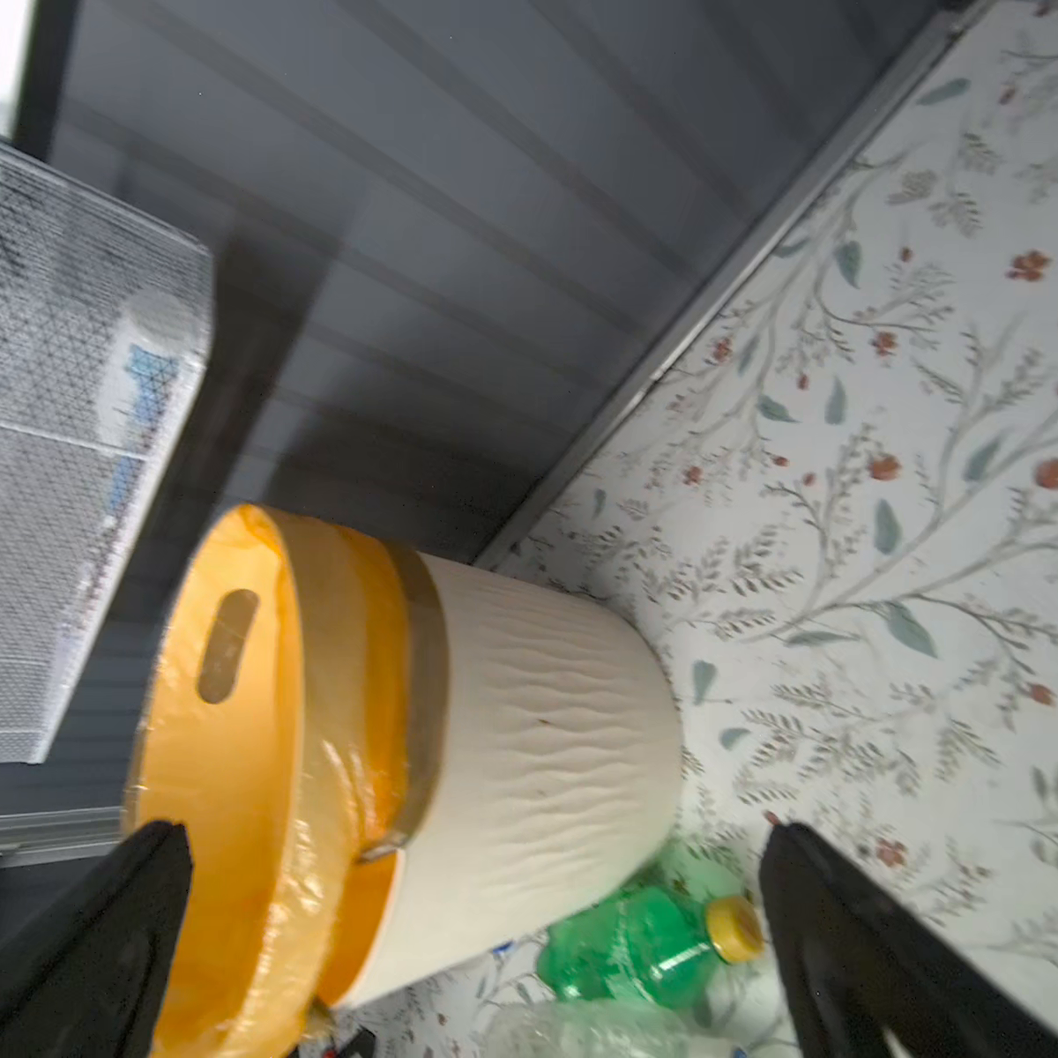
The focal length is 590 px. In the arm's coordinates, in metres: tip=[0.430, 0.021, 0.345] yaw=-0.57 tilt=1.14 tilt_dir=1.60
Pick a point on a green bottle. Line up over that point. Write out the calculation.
Green bottle: at (644, 945)
Going straight down, the gripper lands at: (995, 791)
Gap right in the picture ≈ -0.180 m
Gap up in the picture ≈ -0.083 m
Picture right, in the arm's axes = (cos(yaw), sin(yaw)) = (cos(-0.57), sin(-0.57)) = (0.842, -0.540)
Picture up, in the arm's axes = (-sin(yaw), cos(yaw)) = (0.540, 0.842)
Move = gap right × picture right + gap up × picture up = -0.180 × (0.842, -0.540) + (-0.083) × (0.540, 0.842) = (-0.196, 0.027) m
Goal = tip + move = (0.430, 0.021) + (-0.196, 0.027) = (0.234, 0.048) m
Length of the move = √((-0.196)² + 0.027²) = 0.198 m
Lined up already (within 0.02 m)? 0.198 ≥ 0.02, so no
